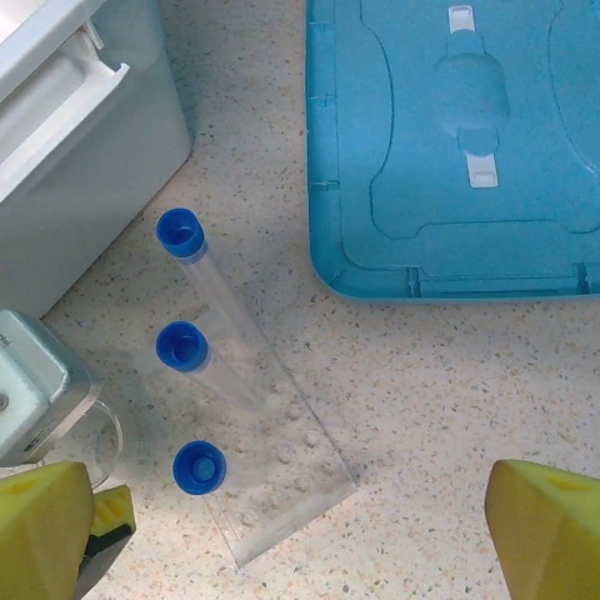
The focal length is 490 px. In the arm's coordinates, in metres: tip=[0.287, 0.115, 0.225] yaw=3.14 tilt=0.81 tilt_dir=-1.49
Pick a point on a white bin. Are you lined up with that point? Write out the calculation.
White bin: at (33, 128)
Where the gripper would land if lowered vertically: (319, 484)
Gap right in the picture ≈ -0.122 m
Gap up in the picture ≈ 0.156 m
Picture right, in the arm's axes = (cos(yaw), sin(yaw)) = (cos(3.14), sin(3.14)) = (-1.000, 0.002)
Picture up, in the arm's axes = (-sin(yaw), cos(yaw)) = (-0.002, -1.000)
Move = gap right × picture right + gap up × picture up = -0.122 × (-1.000, 0.002) + 0.156 × (-0.002, -1.000) = (0.122, -0.156) m
Target = tip + move = (0.287, 0.115) + (0.122, -0.156) = (0.409, -0.041) m
Length of the move = √(0.122² + (-0.156)²) = 0.198 m
Lined up (within 0.02 m)? 0.198 ≥ 0.02, so no
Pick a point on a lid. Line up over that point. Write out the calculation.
Lid: at (494, 155)
Where the gripper would land if lowered vertically: (319, 484)
Gap right in the picture ≈ 0.132 m
Gap up in the picture ≈ 0.217 m
Picture right, in the arm's axes = (cos(yaw), sin(yaw)) = (cos(3.14), sin(3.14)) = (-1.000, 0.002)
Picture up, in the arm's axes = (-sin(yaw), cos(yaw)) = (-0.002, -1.000)
Move = gap right × picture right + gap up × picture up = 0.132 × (-1.000, 0.002) + 0.217 × (-0.002, -1.000) = (-0.132, -0.217) m
Target = tip + move = (0.287, 0.115) + (-0.132, -0.217) = (0.155, -0.102) m
Length of the move = √((-0.132)² + (-0.217)²) = 0.254 m
Lined up before moving (within 0.02 m)? 0.254 ≥ 0.02, so no
